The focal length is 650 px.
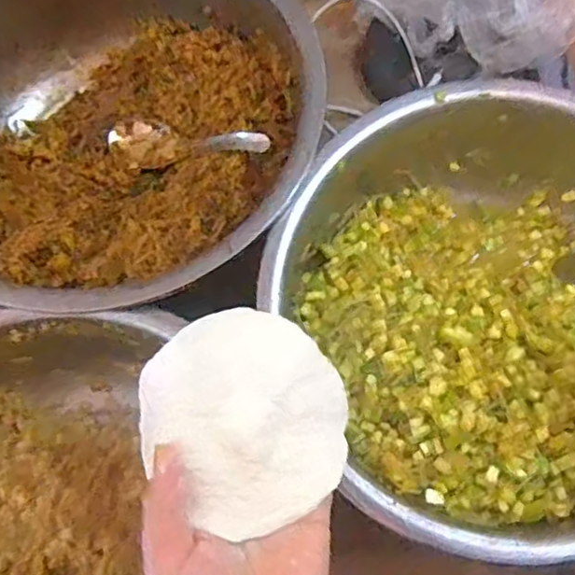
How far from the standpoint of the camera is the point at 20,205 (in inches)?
22.01

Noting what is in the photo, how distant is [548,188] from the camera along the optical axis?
552 millimetres

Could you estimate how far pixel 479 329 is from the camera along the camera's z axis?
0.482 m

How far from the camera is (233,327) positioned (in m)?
0.323

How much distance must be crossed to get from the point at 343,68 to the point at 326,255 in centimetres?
23.3

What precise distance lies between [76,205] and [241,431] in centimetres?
33.5

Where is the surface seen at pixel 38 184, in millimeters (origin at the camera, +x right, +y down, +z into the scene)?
(-211, -87, 582)

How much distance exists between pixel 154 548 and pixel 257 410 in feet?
0.252

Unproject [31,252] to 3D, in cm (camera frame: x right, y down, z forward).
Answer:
(-19.3, -2.6, 51.4)

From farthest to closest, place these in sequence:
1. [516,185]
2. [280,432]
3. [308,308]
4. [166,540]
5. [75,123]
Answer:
[75,123] → [516,185] → [308,308] → [280,432] → [166,540]

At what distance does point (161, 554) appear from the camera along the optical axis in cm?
29.1

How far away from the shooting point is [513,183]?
1.840 feet

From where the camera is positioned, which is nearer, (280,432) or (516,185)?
(280,432)

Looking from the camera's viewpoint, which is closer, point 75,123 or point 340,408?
point 340,408

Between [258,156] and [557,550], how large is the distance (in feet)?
1.254

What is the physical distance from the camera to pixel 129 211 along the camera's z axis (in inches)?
22.99

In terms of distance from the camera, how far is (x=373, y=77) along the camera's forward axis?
64.0cm

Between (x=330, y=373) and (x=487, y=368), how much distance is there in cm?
16.6

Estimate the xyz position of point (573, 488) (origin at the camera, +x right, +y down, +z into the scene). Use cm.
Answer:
(19.8, 13.9, 42.6)

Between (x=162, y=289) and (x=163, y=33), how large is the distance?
0.278m

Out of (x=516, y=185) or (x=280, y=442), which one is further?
(x=516, y=185)

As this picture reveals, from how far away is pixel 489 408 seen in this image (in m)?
0.432

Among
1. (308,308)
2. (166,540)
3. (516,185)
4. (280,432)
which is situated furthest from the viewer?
(516,185)
